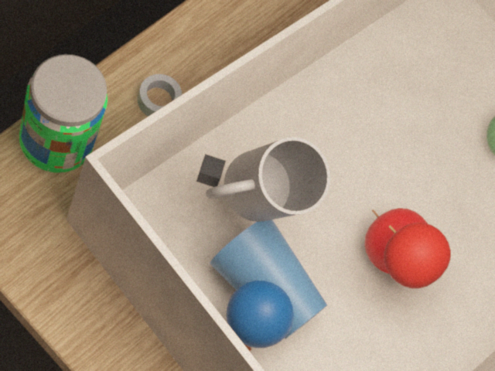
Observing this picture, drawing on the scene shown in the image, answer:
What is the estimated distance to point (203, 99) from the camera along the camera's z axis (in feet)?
3.85

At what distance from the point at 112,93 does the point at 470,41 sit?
1.490ft

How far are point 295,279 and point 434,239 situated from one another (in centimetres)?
14.5

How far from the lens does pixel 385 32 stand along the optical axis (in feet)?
4.68

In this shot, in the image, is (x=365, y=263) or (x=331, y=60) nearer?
(x=365, y=263)

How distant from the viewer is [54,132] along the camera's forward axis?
3.807ft

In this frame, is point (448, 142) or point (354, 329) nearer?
point (354, 329)

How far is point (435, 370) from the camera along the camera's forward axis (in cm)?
127.8

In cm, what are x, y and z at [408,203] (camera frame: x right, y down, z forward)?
(18.4, 2.1, 134.6)

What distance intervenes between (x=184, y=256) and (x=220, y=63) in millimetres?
241

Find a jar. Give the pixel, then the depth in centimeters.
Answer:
[63,113], 114.3 centimeters

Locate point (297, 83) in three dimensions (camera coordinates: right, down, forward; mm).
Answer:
(58, -119, 1369)

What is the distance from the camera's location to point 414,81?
4.625ft

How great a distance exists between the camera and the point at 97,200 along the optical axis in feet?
3.70

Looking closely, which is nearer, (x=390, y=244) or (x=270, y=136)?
(x=390, y=244)

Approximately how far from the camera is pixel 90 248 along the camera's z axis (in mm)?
1231

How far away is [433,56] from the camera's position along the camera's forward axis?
1.43 meters

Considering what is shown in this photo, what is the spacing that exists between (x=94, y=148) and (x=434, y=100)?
16.27 inches
